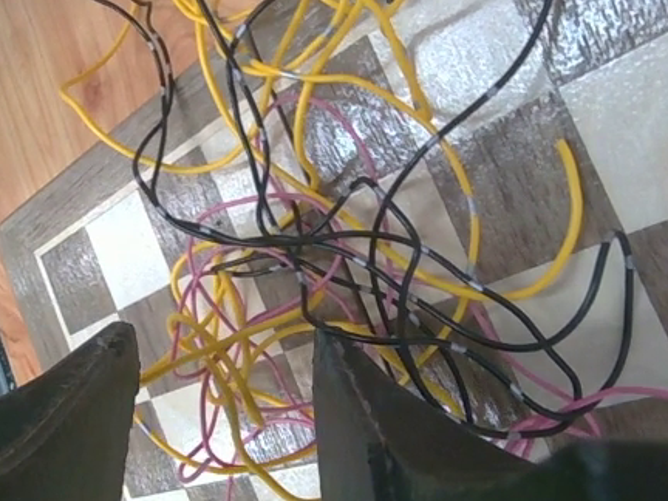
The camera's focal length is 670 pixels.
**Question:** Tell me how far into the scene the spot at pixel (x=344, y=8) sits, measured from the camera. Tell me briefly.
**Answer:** The camera sees the spot at pixel (x=344, y=8) at a depth of 6.1 inches.

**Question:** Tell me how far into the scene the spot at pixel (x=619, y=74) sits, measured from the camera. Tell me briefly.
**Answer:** The camera sees the spot at pixel (x=619, y=74) at a depth of 5.1 inches.

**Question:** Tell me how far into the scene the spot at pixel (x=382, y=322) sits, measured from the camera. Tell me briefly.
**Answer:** The camera sees the spot at pixel (x=382, y=322) at a depth of 6.2 inches.

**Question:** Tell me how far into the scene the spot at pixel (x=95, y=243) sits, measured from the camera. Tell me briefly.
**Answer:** The camera sees the spot at pixel (x=95, y=243) at a depth of 8.3 inches.

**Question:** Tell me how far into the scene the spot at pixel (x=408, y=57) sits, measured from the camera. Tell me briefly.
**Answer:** The camera sees the spot at pixel (x=408, y=57) at a depth of 5.8 inches.

